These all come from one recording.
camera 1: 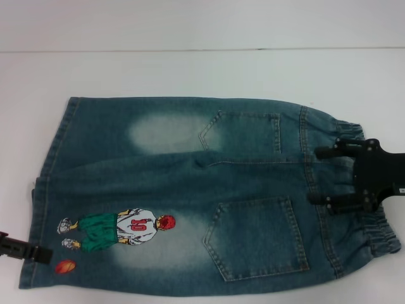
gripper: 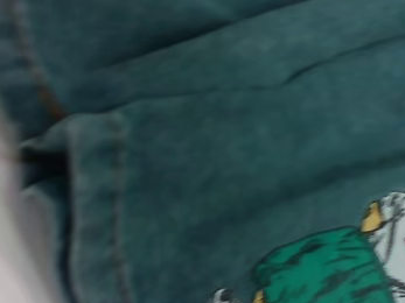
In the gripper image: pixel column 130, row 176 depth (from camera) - 20.6 centimetres
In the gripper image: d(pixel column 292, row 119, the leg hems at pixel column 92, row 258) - 9.3 centimetres
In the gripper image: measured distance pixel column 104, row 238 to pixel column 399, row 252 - 13.3 centimetres
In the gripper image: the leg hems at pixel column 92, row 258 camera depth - 19.9 centimetres
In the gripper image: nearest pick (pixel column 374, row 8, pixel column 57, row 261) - pixel column 57, row 261
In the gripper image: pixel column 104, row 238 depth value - 20.1 centimetres
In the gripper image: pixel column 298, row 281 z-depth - 24.6 centimetres
